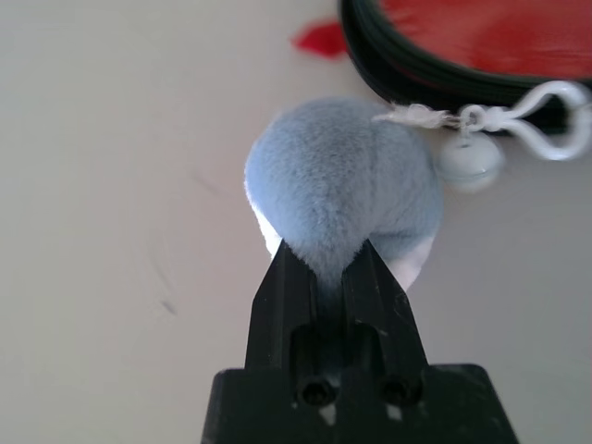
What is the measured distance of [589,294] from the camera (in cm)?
15.1

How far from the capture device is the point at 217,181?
0.217 metres

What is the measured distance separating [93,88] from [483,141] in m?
0.267

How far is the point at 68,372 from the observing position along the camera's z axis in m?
0.200

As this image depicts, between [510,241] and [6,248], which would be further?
[6,248]

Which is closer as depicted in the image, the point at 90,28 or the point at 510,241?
the point at 510,241

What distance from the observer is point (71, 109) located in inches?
10.58

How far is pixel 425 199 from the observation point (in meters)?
0.123

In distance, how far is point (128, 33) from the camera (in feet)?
0.924

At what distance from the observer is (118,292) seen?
209mm

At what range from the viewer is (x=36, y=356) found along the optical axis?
0.684ft

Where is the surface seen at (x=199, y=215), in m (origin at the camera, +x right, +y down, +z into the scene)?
(-0.057, -0.004, 0.213)

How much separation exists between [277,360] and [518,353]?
12.8cm

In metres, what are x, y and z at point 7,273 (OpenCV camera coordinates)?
(-0.186, 0.033, 0.233)

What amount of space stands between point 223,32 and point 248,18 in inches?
0.79

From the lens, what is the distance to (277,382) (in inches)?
2.47

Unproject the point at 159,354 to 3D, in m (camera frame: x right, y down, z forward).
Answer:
(-0.072, 0.069, 0.191)

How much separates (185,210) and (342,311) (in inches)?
5.89

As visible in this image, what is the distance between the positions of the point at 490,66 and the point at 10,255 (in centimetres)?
30.5

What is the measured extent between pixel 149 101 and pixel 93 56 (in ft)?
0.254

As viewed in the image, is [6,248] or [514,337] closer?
[514,337]
